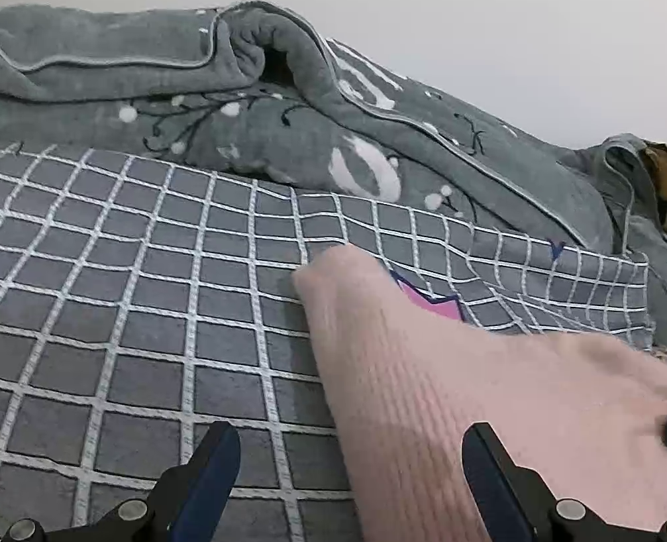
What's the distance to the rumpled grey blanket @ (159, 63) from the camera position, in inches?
Depth: 14.7in.
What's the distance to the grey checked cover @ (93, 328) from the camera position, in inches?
Depth: 7.7in.
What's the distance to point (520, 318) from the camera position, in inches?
Depth: 15.2in.
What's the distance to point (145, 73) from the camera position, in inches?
Depth: 14.4in.
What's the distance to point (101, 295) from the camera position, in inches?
Depth: 8.7in.
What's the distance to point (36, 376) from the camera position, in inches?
Depth: 6.0in.
